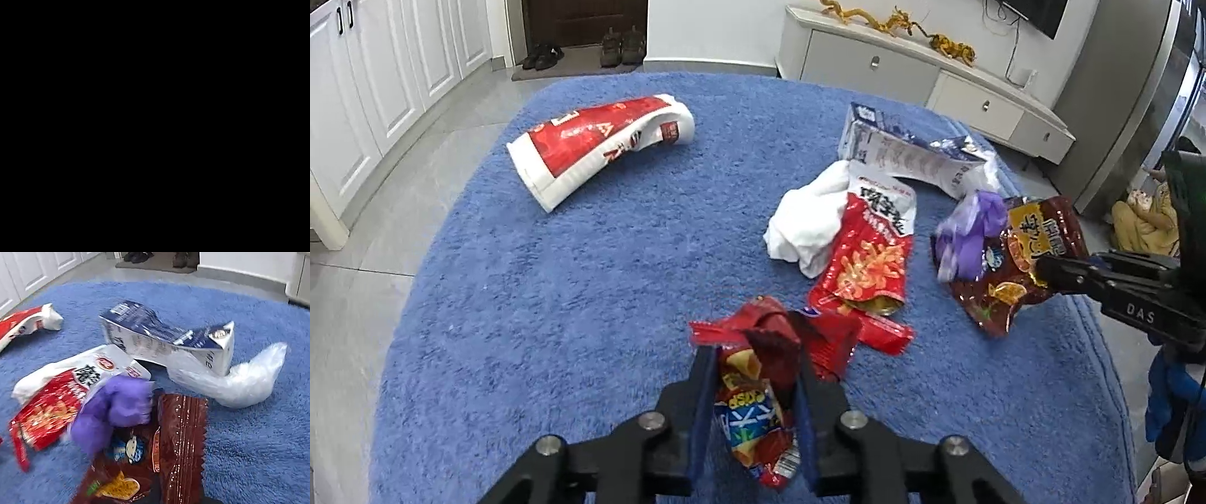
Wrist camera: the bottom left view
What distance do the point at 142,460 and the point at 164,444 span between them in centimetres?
4.8

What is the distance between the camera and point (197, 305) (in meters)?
0.307

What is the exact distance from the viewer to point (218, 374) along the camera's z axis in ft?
0.552

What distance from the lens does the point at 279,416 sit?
172 millimetres

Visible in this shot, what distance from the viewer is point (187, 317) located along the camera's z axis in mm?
288

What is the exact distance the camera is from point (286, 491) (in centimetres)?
13.0

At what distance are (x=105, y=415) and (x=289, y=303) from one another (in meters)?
1.236

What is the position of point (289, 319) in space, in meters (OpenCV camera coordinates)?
(0.168, -0.081, 0.265)

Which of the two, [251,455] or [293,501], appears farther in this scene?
[251,455]

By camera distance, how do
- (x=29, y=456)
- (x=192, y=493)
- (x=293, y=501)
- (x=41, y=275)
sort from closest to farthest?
(x=192, y=493)
(x=293, y=501)
(x=29, y=456)
(x=41, y=275)

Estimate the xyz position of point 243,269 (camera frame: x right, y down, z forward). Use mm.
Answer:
(520, -693, 1302)

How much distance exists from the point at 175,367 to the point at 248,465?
87 millimetres

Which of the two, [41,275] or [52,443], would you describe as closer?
[52,443]

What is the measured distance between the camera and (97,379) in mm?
212

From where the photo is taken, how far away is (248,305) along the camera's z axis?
29.5 centimetres

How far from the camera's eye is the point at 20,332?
29.5 cm

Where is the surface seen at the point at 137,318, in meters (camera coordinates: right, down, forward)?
(-0.016, -0.054, 0.213)

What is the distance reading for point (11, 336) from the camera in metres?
0.292

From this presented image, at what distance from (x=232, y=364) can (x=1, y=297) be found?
1.735 m

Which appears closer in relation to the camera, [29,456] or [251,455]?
[251,455]

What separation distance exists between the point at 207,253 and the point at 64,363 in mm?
1441

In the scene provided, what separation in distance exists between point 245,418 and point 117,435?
0.099 m

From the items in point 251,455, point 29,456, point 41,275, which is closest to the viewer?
point 251,455
